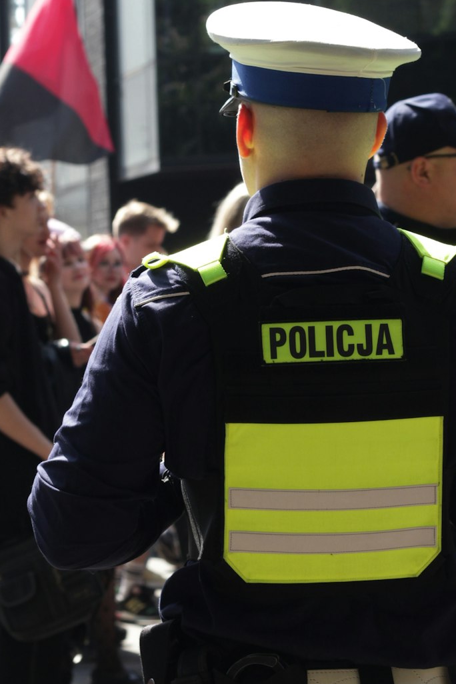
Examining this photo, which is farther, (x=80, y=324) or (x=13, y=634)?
(x=80, y=324)

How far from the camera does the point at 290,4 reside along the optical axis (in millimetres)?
2081

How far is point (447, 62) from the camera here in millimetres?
13776

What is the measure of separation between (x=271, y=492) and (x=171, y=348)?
249 mm

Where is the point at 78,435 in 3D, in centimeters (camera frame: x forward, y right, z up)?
(188, -21, -13)

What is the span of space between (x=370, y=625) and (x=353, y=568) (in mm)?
85

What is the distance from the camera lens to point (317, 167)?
1978 millimetres

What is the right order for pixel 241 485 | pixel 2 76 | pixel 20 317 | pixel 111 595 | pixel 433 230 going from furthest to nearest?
pixel 2 76, pixel 111 595, pixel 20 317, pixel 433 230, pixel 241 485

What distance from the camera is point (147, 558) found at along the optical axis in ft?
25.8

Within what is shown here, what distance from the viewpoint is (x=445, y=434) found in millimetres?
1933

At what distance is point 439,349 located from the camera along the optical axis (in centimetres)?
192

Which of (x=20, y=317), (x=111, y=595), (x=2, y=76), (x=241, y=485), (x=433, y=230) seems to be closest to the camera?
(x=241, y=485)

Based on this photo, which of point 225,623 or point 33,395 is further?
point 33,395

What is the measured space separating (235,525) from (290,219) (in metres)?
0.46

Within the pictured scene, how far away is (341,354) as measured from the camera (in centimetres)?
189

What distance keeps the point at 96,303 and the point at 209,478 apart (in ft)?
16.2

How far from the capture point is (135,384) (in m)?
1.86

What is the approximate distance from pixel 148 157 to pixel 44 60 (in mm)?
6847

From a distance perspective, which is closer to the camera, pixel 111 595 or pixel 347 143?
pixel 347 143

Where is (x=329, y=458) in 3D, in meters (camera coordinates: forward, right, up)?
(1.88, 0.14, -0.17)

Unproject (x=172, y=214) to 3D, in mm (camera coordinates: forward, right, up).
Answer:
(16572, -697, 1599)

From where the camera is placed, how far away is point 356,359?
190 centimetres

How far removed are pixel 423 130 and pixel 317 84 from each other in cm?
184
